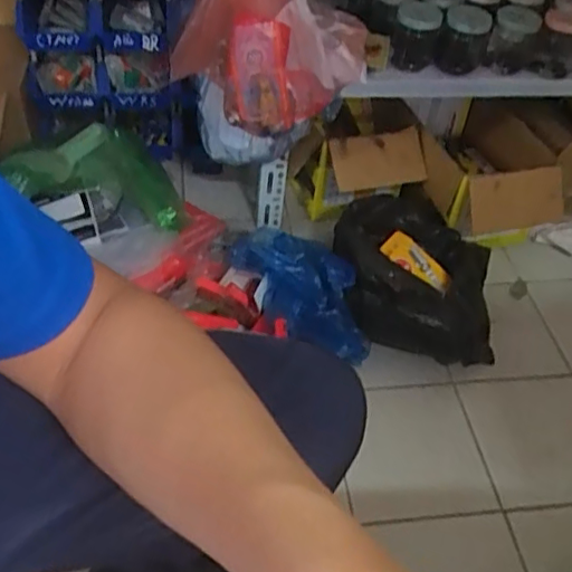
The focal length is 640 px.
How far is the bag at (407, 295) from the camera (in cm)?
106.0
